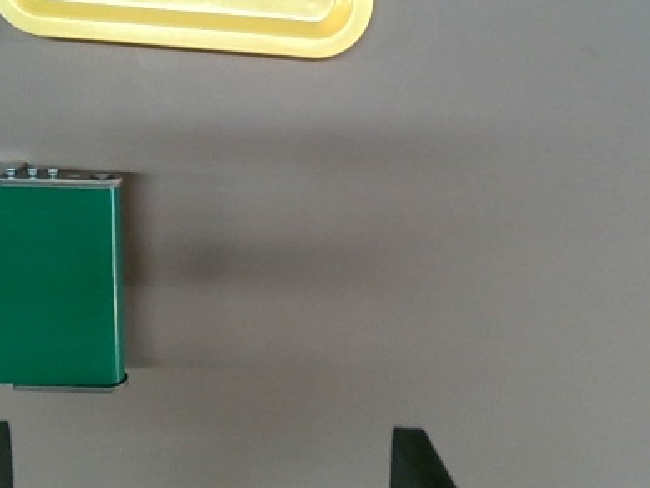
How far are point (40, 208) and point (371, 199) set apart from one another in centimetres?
24.7

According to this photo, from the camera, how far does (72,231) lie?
43.1 cm

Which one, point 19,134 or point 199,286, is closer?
point 19,134

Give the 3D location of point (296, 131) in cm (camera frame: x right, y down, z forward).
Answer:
(-2.2, -8.6, 48.9)

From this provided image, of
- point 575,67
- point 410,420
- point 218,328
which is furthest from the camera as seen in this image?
point 410,420

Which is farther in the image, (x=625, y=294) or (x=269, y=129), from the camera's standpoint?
(x=625, y=294)

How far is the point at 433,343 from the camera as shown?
0.560m

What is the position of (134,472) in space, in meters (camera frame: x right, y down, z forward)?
(-0.171, 0.204, 0.573)

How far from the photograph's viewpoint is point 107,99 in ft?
1.527

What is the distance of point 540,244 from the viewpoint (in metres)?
0.541

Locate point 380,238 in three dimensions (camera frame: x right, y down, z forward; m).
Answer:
(0.042, -0.005, 0.525)

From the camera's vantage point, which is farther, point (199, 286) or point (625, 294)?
point (625, 294)

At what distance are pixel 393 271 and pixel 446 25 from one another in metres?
0.194

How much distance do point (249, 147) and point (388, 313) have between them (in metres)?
0.179

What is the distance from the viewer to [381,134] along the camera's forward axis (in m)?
0.497

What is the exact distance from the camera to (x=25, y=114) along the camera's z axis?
462 mm

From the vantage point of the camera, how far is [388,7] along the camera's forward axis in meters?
0.467

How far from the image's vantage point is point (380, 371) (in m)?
0.564

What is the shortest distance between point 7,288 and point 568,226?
0.432 m

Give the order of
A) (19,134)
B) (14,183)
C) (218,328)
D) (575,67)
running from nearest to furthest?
1. (14,183)
2. (19,134)
3. (575,67)
4. (218,328)

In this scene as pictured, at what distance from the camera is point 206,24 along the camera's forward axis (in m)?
0.441

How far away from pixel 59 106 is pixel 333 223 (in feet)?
0.752

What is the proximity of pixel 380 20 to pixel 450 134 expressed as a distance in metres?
0.102
